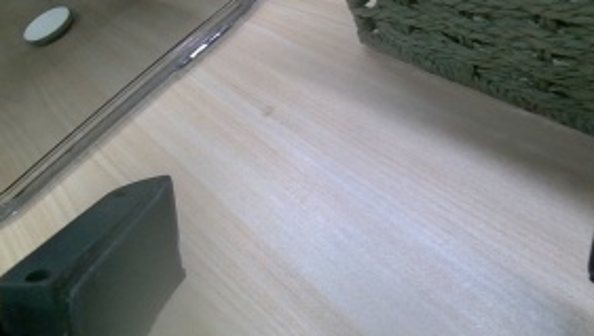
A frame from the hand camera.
[request] The basket wall seen at (x=580, y=28) is how far from the camera, in mm? Just the number.
[reply] 115
[request] Camera distance of the lid seen at (x=53, y=70), in mm? Just the number.
[reply] 306
[request] what's the gap in depth from the spot at pixel (x=134, y=258) to the spot at pixel (x=332, y=26)
Report lengths in mm. Just the number.
[reply] 145
[request] What's the spatial distance between the basket wall seen at (x=580, y=28) and the lid seen at (x=53, y=70), in mm? Just the number.
[reply] 299
